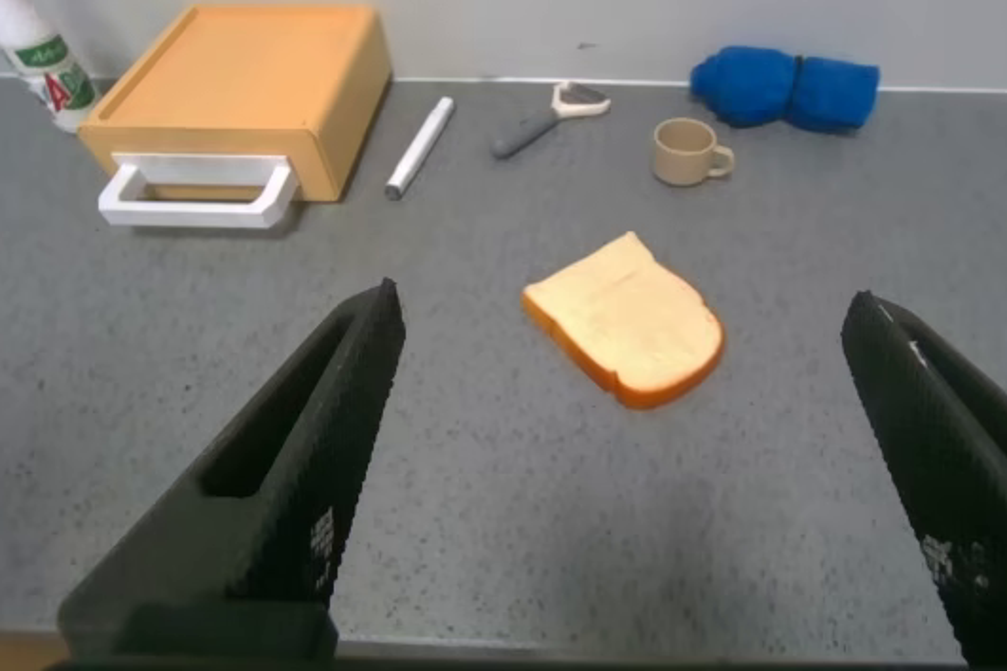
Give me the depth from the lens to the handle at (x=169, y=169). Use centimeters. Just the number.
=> 51.4
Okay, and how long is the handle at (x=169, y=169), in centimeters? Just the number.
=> 15.2
